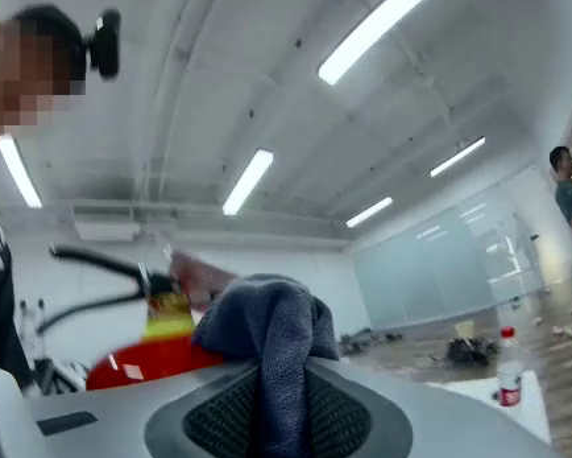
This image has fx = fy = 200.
Question: Estimate the true distance between the surface at (170,119) and the surface at (120,182).
[a] 70 centimetres
[b] 19 centimetres
[c] 37 centimetres
[d] 132 centimetres
Answer: [d] 132 centimetres

Question: Compute the depth of the surface at (320,250) in camera coordinates.
[a] 110 centimetres
[b] 529 centimetres
[c] 242 centimetres
Answer: [b] 529 centimetres

Question: So is the surface at (120,182) further from the camera than 500 centimetres, would you say?
[a] Yes
[b] No
Answer: [b] No

